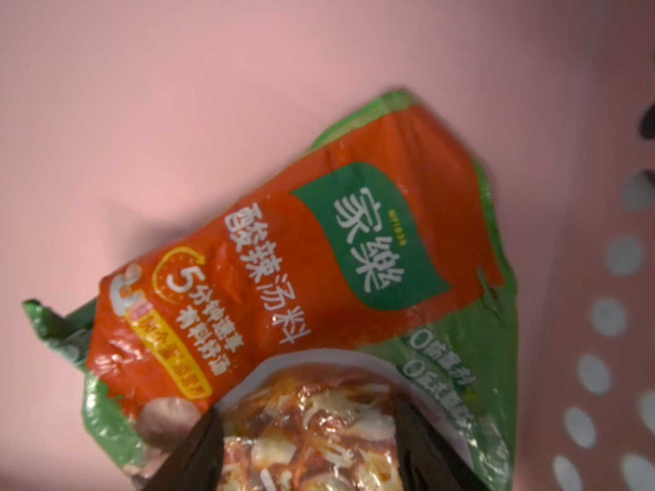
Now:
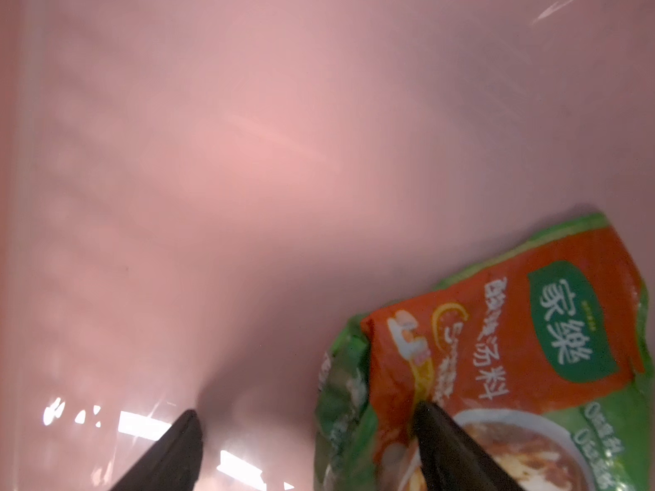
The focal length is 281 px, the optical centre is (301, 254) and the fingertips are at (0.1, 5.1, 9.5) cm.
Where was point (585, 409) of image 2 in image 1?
[409, 339]
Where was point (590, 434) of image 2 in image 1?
[427, 364]
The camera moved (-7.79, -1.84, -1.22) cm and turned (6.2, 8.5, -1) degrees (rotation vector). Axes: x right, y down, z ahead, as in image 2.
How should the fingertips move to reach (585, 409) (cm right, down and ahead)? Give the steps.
In image 1: (409, 339)
Lens distortion: small
Without the rotation = (409, 339) rotated by (-6.2, -8.5, 1) degrees = (365, 370)
Disparity in x = 365 − 585 = -220 px
Pixels from centre = 365 − 301 = 64 px
Depth = (focal length × move right − pixels from centre × move ahead) ÷ disparity = (281 × (-7.79) − 64 × (-1.22)) ÷ (-220) = (-2188.99 − (-78.08)) ÷ (-220) = -2110.91 ÷ (-220) = 9.6 cm
Right of the camera ≈ 9.7 cm
Down from the camera ≈ 4.9 cm
Offset = (right, down, depth) − fingertips = (9.7, 4.9, 9.6) − (0.1, 5.1, 9.5) = (9.6, -0.2, 0.1) cm
Between the fingers? no
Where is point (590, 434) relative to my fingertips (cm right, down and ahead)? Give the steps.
In image 1: (427, 364)
Lens distortion: small
Without the rotation = (427, 364) rotated by (-6.2, -8.5, 1) degrees = (382, 396)
Disparity in x = 382 − 590 = -208 px
Pixels from centre = 382 − 301 = 81 px
Depth = (focal length × move right − pixels from centre × move ahead) ÷ disparity = (281 × (-7.79) − 81 × (-1.22)) ÷ (-208) = (-2188.99 − (-98.82)) ÷ (-208) = -2090.17 ÷ (-208) = 10.0 cm
Right of the camera ≈ 10.4 cm
Down from the camera ≈ 6.0 cm
Offset = (right, down, depth) − fingertips = (10.4, 6.0, 10.0) − (0.1, 5.1, 9.5) = (10.3, 0.9, 0.5) cm
Between the fingers? no
